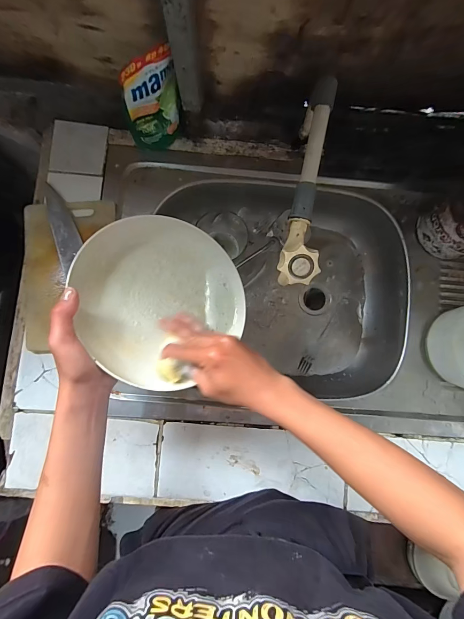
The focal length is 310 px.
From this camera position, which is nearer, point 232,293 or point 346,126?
point 232,293

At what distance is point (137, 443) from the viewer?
1.645 ft

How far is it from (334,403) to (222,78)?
0.554 metres

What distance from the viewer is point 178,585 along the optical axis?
0.256 meters

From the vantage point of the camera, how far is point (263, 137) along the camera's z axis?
0.593m

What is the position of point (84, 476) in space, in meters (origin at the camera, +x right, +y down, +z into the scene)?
(-0.153, 0.174, 0.326)

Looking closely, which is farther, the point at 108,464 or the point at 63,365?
the point at 108,464

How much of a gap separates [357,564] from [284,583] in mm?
179

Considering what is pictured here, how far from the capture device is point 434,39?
410 millimetres

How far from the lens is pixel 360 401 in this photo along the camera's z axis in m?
0.518

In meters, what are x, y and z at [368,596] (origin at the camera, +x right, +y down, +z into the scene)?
(0.118, 0.248, 0.270)

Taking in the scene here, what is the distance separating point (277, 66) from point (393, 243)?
36.9 centimetres

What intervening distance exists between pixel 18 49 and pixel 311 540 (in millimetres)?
817

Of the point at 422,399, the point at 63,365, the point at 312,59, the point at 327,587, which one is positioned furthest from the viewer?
the point at 422,399

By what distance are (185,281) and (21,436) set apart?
37.0cm

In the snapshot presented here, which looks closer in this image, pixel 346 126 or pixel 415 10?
pixel 415 10

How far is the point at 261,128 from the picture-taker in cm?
58.5

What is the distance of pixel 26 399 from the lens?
0.504 m

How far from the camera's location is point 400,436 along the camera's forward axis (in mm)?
512

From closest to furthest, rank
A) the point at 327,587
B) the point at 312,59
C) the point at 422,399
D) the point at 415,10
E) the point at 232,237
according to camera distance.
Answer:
the point at 327,587 < the point at 415,10 < the point at 312,59 < the point at 422,399 < the point at 232,237

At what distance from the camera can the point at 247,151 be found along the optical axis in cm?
56.8

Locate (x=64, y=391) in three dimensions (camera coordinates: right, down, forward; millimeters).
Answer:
(-173, 84, 324)

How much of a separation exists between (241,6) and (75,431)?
1.724 feet
